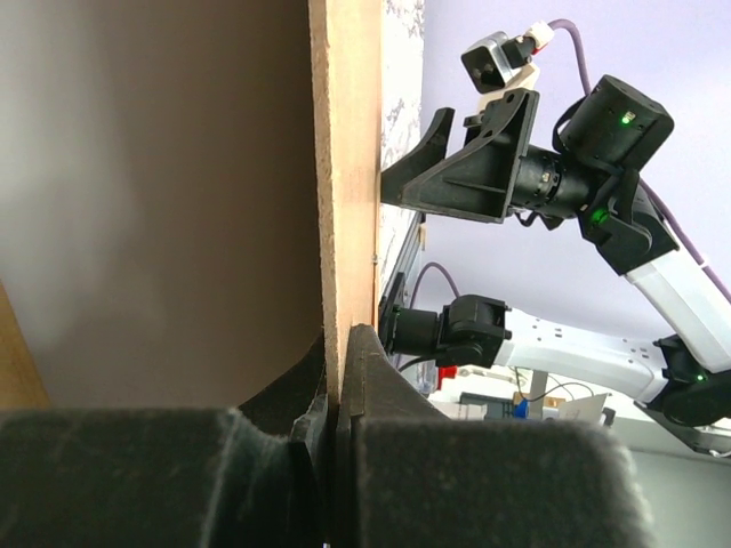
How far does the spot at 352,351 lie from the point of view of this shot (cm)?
Around 11.5 cm
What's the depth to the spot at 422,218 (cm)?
Around 83.1 cm
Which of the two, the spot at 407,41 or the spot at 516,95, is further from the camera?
The spot at 407,41
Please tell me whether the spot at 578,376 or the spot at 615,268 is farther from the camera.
The spot at 578,376
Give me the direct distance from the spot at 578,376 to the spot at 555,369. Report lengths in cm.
Around 2.9 cm
